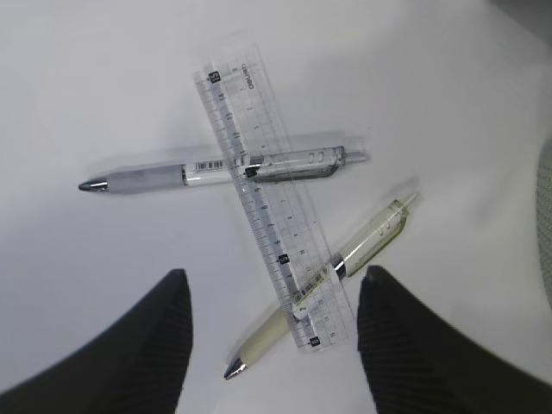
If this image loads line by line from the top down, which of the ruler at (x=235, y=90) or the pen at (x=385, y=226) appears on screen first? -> The ruler.
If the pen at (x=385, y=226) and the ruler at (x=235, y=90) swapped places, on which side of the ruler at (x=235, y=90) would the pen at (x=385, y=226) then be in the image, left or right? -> Left.
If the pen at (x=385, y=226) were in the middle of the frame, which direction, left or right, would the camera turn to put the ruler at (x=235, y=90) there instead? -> Left.
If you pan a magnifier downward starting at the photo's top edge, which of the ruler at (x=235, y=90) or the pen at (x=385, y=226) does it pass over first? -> The ruler.
